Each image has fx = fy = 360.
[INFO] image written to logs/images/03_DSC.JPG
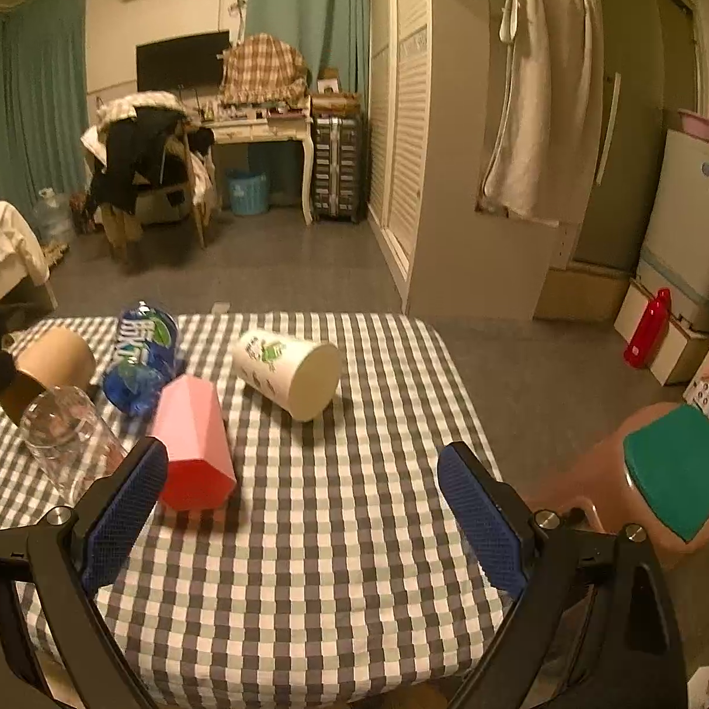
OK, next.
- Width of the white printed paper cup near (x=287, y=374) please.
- Looks like 0.060 m.
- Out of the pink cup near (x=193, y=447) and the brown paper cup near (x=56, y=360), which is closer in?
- Pretty sure it's the pink cup.
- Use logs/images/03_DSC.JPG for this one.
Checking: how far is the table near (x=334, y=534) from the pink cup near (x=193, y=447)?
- ~0.116 m
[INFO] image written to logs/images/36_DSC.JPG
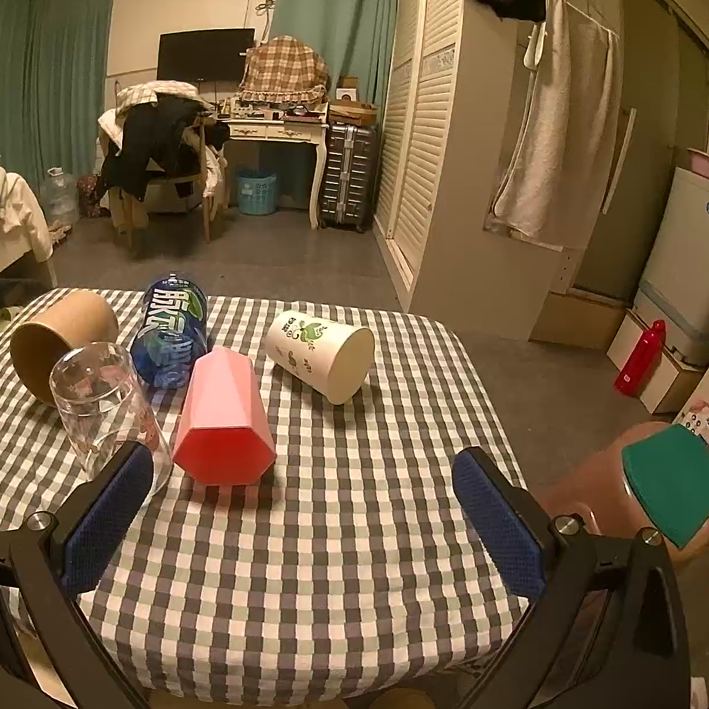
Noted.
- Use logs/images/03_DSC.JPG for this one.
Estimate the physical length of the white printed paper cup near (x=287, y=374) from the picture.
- Around 0.099 m long.
